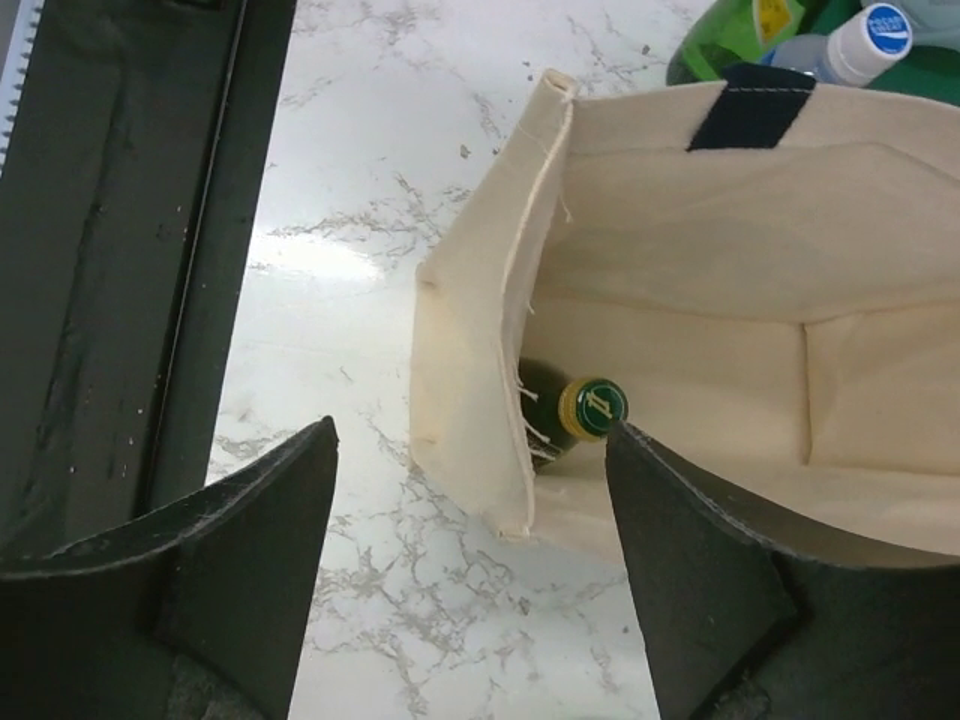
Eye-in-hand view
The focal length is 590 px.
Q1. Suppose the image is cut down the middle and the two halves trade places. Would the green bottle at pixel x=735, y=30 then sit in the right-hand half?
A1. no

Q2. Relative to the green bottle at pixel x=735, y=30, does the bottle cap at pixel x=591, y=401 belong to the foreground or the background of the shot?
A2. the foreground

